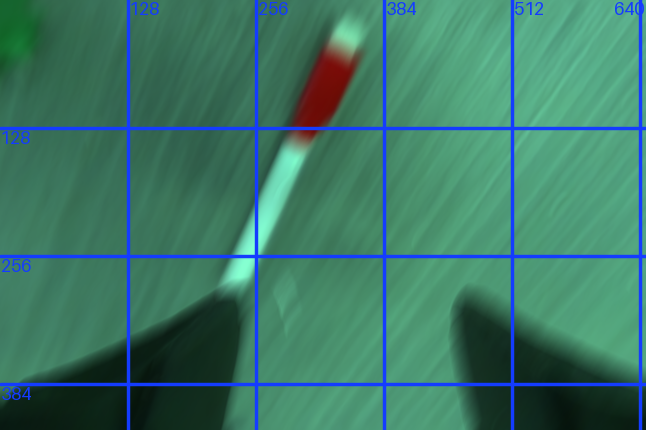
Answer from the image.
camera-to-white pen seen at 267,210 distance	0.17 metres
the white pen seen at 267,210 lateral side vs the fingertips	Left
